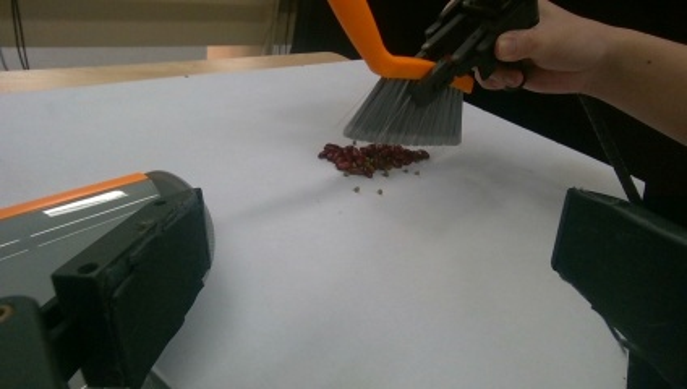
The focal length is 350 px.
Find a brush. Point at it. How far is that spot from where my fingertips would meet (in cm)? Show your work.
Where the fingertips would meet: at (375, 214), depth ≈ 11.2 cm
Brush: at (409, 114), depth ≈ 31.7 cm
Ahead = object depth - fingertip depth = 31.7 - 11.2 = 20.5 cm
Right of the fingertips ≈ 5.0 cm
Down from the fingertips ≈ -7.8 cm
Straight-line distance = √(ahead² + right² + down²) = √(20.5² + 5.0² + (-7.8)²) = 22.5 cm
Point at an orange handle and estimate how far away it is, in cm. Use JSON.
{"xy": [394, 67], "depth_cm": 28.8}
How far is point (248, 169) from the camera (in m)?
0.298
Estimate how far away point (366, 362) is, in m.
0.182
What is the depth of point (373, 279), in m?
0.230
